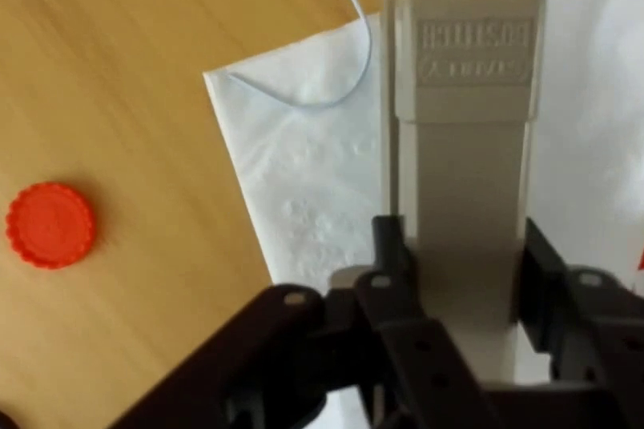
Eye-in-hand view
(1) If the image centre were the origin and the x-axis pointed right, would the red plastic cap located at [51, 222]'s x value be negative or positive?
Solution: negative
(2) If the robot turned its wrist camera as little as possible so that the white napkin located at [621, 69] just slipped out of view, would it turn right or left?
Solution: left
